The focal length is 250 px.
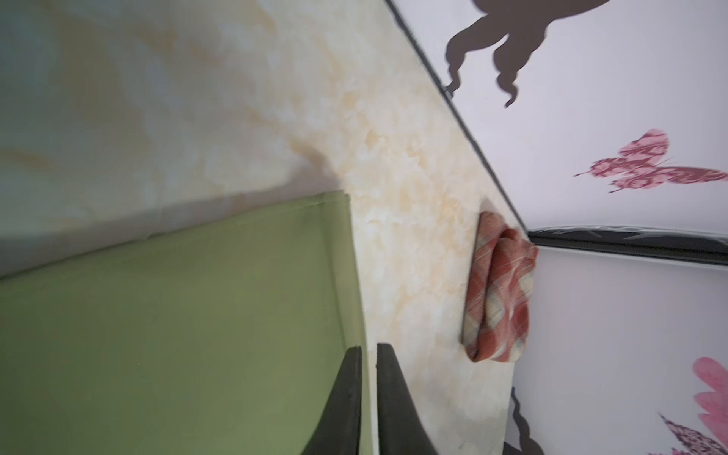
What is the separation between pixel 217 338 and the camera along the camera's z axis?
14.2cm

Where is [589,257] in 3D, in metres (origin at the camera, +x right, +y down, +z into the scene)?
(0.589, 0.092, 0.666)

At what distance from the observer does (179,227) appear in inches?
5.17

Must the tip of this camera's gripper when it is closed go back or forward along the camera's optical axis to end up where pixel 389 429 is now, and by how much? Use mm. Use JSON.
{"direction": "back", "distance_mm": 35}

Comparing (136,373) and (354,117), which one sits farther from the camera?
(354,117)

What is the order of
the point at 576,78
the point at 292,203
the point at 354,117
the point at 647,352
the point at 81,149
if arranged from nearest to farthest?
the point at 81,149 < the point at 292,203 < the point at 354,117 < the point at 576,78 < the point at 647,352

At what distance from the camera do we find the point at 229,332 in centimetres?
14.6

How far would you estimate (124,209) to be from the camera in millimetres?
117

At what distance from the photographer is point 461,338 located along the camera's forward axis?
39.2 centimetres

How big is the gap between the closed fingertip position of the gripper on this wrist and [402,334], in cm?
20.1

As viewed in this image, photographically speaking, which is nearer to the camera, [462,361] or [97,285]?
[97,285]

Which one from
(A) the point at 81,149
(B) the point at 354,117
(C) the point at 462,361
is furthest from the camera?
(C) the point at 462,361

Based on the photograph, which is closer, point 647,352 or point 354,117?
point 354,117

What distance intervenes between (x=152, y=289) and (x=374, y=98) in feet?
0.679

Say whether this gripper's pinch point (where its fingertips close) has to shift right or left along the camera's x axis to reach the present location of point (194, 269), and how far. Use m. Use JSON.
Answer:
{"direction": "left", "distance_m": 0.090}

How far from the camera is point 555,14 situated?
25.8cm

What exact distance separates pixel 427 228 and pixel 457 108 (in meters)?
0.200

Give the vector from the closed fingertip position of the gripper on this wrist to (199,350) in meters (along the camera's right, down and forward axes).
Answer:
(-0.089, 0.015, 0.041)

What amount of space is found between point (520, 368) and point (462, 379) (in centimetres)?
39.1

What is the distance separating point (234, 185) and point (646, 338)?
33.70 inches

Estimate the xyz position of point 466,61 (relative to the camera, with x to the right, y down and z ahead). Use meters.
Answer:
(0.129, -0.189, 0.324)

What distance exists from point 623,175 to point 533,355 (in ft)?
1.513

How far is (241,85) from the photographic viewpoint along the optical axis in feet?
0.494

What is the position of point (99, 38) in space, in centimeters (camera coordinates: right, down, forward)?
(-11.4, -7.3, 10.9)

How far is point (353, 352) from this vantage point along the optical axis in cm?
8.8

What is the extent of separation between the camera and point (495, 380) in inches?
20.49

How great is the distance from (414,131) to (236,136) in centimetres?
19.2
